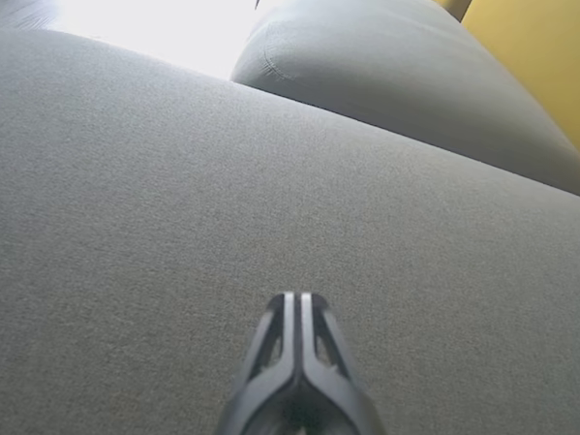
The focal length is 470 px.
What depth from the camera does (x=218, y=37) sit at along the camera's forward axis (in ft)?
5.703

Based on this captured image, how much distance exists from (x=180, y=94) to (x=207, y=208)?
154mm

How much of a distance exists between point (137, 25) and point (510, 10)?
110.5cm

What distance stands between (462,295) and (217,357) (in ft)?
0.496

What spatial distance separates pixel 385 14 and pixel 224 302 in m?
0.897

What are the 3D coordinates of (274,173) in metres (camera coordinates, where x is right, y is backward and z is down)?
(-0.010, -0.315, -0.028)

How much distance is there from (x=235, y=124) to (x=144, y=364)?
0.222 m

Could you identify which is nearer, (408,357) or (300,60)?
(408,357)

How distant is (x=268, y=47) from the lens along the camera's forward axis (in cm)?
68.7

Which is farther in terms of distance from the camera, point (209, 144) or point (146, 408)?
point (209, 144)

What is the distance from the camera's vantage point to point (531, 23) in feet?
3.790

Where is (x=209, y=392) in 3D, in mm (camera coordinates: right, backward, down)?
(-31, -180, 69)

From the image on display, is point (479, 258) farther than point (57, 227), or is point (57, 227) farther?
point (479, 258)

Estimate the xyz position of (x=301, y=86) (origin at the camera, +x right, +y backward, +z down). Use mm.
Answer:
(15, -630, -167)

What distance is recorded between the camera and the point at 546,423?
21.4 cm

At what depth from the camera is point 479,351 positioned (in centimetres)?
23.8

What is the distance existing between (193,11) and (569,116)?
144.3cm

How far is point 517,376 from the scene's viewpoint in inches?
9.11

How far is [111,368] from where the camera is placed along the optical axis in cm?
17.5

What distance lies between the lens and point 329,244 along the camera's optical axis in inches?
10.62

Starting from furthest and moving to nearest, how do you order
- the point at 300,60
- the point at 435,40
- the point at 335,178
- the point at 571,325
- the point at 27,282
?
the point at 435,40 → the point at 300,60 → the point at 335,178 → the point at 571,325 → the point at 27,282

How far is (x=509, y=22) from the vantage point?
126.2cm

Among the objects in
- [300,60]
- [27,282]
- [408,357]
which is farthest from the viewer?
[300,60]
